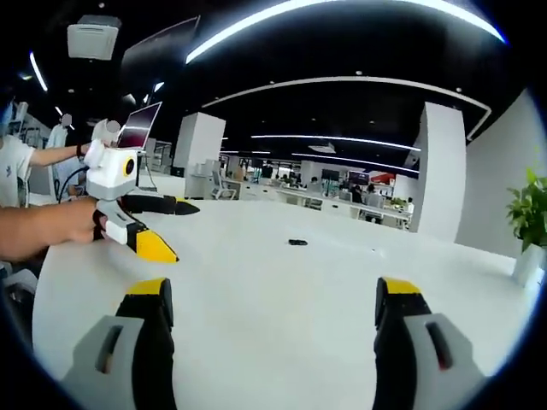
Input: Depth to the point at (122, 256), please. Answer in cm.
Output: About 19.0 cm.
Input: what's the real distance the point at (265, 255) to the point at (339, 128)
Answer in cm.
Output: About 458.3 cm.
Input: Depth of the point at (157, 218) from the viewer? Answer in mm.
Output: About 410 mm.
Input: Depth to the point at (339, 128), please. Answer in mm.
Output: About 4072 mm.
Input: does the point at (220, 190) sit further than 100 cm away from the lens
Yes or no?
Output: Yes.
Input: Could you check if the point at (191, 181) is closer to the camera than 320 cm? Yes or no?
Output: No.
